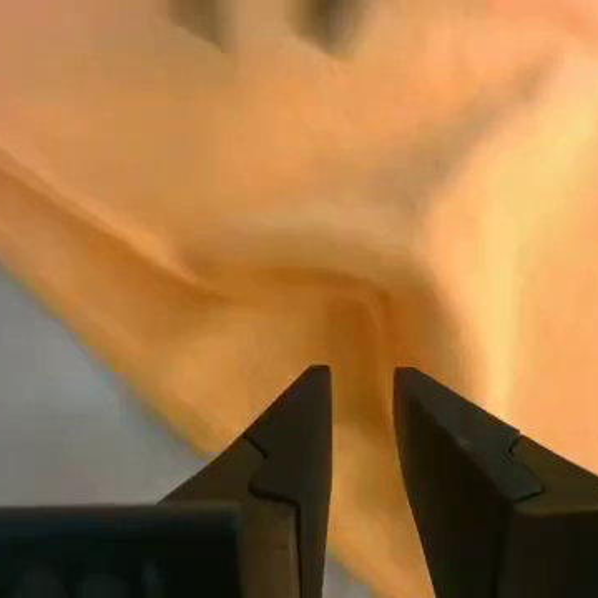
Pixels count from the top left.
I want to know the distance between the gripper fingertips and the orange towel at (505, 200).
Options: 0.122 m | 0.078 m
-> 0.078 m
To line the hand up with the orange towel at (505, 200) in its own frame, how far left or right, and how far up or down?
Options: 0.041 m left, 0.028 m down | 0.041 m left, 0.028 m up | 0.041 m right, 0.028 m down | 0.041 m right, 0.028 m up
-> 0.041 m right, 0.028 m up
